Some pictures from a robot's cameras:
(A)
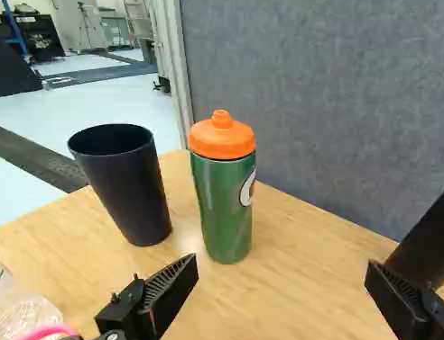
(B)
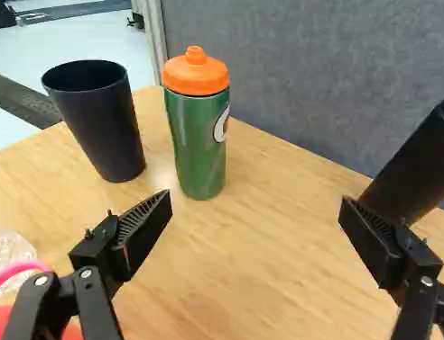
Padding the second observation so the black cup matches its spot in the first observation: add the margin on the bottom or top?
Top

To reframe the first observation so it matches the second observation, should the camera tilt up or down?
Down

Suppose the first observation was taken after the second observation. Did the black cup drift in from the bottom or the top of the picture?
The top

